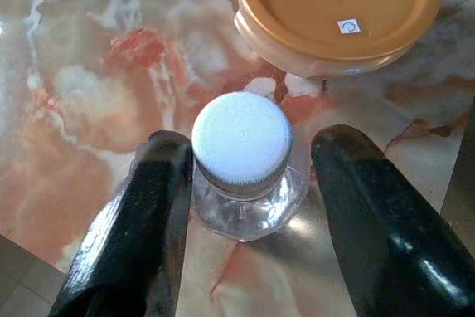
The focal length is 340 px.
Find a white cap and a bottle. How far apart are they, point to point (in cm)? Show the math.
White cap: at (241, 138), depth ≈ 9.6 cm
Bottle: at (249, 175), depth ≈ 9.2 cm
Offset across the image ≈ 1.0 cm
Depth offset = 9.6 − 9.2 = 0.4 cm
Straight-line distance = √(offset across the image² + depth offset²) = √(1.0² + 0.4²) = 1.1 cm
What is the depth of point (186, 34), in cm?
25.8
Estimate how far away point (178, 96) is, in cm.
24.1
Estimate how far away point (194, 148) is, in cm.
9.6
